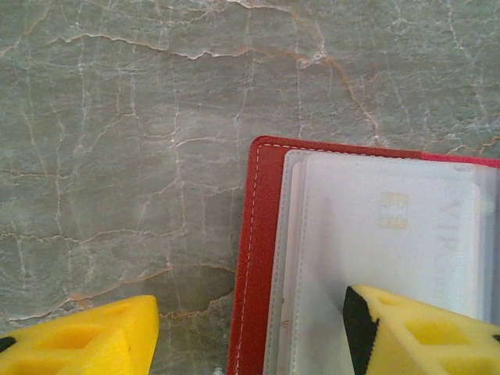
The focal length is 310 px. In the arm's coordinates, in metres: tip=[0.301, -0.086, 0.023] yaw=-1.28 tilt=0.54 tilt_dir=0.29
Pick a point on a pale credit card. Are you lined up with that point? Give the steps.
Pale credit card: at (406, 235)
Spot straight below the gripper: (250, 292)
Error right in the picture ≈ 0.049 m
Error up in the picture ≈ 0.019 m
Picture right, in the arm's axes = (cos(yaw), sin(yaw)) = (cos(-1.28), sin(-1.28)) = (0.287, -0.958)
Picture up, in the arm's axes = (-sin(yaw), cos(yaw)) = (0.958, 0.287)
Move = error right × picture right + error up × picture up = 0.049 × (0.287, -0.958) + 0.019 × (0.958, 0.287) = (0.032, -0.041) m
Target = tip + move = (0.301, -0.086) + (0.032, -0.041) = (0.333, -0.127) m
Distance to move = √(0.032² + (-0.041)²) = 0.052 m
Lined up (within 0.02 m)? 0.052 ≥ 0.02, so no
